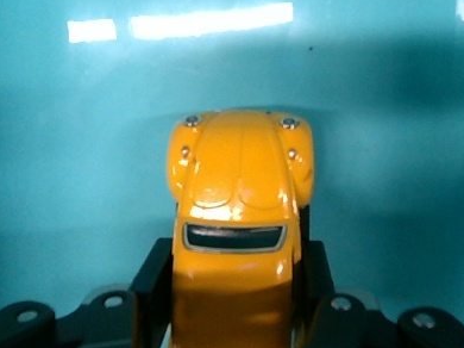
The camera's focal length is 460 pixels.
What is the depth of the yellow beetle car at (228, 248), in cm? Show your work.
Real size: about 3.6 cm
Opposite edges: (172, 248), (299, 249)
Size in the image = sqrt((299 - 172)^2 + (249 - 248)^2) = 127 px
Depth = focal length * real size / size in the image = 460 * 3.6 / 127 = 13.0 cm
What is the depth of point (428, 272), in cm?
18.6
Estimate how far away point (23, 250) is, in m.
0.193
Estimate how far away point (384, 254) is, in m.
0.186
